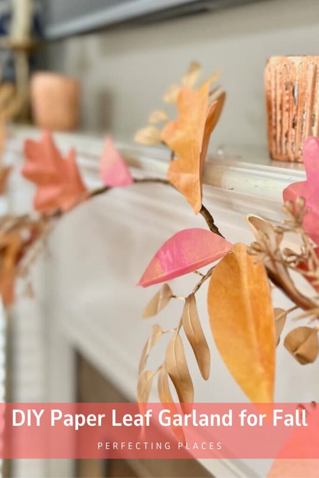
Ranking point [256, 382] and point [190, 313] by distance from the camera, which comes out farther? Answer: Point [190, 313].
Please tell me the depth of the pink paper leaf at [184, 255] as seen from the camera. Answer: Around 54.5 centimeters.
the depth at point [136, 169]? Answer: Around 76.9 centimeters.
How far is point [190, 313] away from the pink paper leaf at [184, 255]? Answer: Around 3.9 centimeters.
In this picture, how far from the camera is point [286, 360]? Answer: Around 66.9 centimeters.
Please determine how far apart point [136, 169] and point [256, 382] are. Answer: Around 33.5 centimeters.
